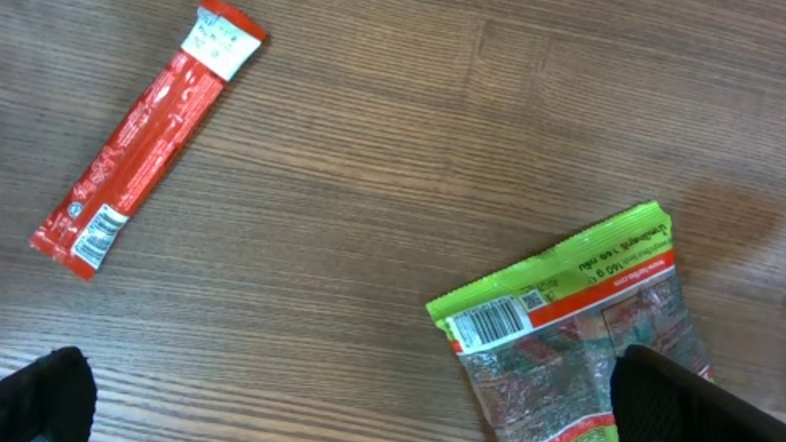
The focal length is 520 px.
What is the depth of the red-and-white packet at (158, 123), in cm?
25.7
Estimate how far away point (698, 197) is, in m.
0.295
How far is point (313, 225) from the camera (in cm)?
27.2
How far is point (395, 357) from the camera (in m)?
0.285
